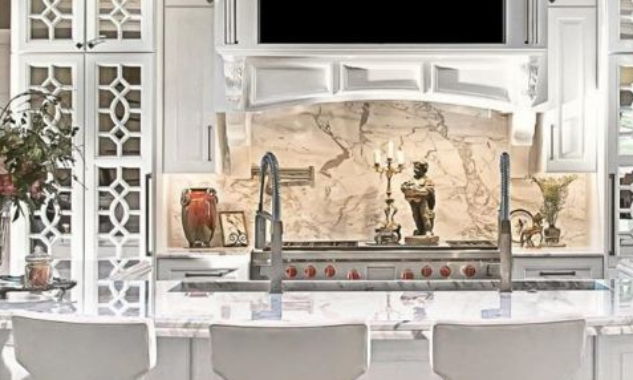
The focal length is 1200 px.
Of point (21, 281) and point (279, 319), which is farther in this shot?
point (21, 281)

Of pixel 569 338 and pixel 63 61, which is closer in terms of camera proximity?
pixel 569 338

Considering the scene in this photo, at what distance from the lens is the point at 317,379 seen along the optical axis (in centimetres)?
303

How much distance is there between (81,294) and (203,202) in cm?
246

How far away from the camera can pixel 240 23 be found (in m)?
6.16

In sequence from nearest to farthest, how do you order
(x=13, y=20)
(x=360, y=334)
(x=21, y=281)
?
(x=360, y=334) → (x=21, y=281) → (x=13, y=20)

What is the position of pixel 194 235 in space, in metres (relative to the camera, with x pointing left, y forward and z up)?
(0.65, 6.45, -0.24)

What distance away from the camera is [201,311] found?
3.55 m

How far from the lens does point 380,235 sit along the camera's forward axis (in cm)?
636

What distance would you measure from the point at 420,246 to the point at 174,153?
1.37 meters

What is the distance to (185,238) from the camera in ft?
21.9

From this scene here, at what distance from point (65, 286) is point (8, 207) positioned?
0.36 m

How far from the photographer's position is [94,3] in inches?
244

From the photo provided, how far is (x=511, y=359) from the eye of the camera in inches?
119

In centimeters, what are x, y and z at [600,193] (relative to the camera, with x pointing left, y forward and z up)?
(-149, 628, -2)

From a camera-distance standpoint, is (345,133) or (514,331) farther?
(345,133)

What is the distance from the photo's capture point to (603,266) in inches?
245

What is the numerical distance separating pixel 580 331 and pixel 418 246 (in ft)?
10.4

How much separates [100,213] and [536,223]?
2341 mm

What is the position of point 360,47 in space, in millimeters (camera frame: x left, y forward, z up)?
(-224, 6143, 729)

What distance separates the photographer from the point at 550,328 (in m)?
3.02

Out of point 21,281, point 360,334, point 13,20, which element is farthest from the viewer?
point 13,20

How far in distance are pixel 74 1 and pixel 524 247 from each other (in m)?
2.67
